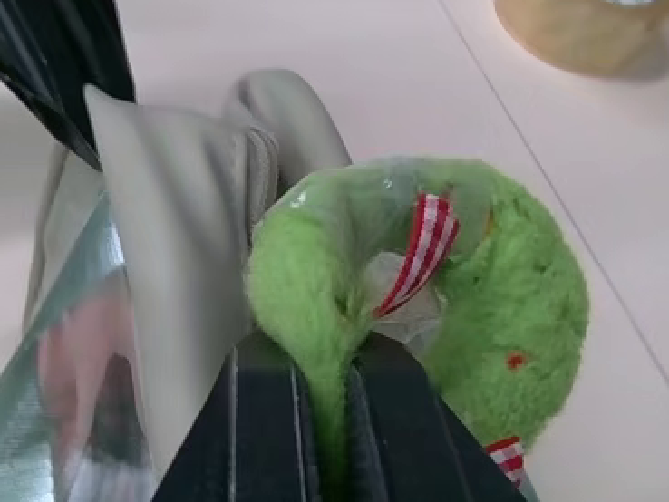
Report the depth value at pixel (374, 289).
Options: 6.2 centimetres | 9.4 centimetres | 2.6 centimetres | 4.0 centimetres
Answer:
9.4 centimetres
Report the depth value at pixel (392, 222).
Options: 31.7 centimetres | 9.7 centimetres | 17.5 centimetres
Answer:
9.7 centimetres
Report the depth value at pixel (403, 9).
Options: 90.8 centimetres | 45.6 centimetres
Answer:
45.6 centimetres
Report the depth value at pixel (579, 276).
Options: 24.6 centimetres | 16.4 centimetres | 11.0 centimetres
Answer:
11.0 centimetres
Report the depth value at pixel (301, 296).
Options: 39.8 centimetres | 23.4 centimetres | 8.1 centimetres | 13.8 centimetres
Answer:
8.1 centimetres
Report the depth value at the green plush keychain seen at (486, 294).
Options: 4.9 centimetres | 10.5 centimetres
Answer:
10.5 centimetres
